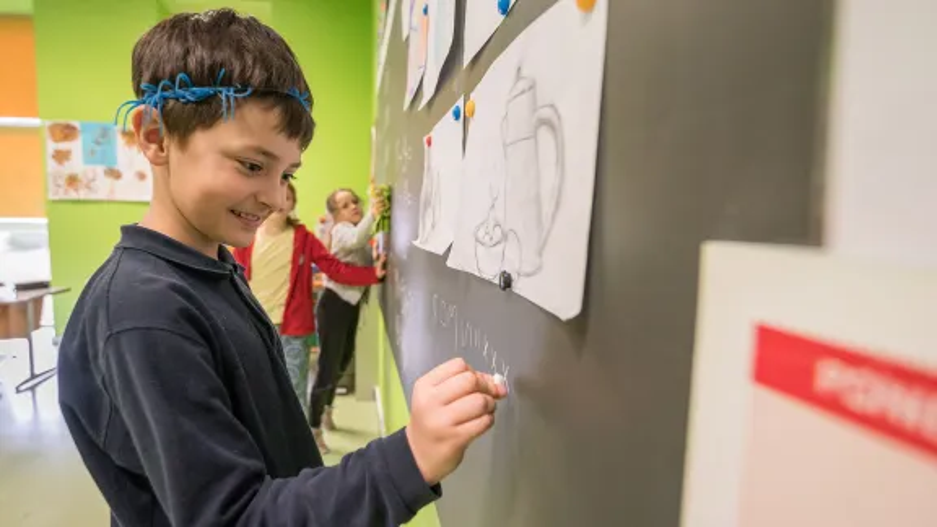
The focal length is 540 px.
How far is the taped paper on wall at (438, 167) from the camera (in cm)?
76.1
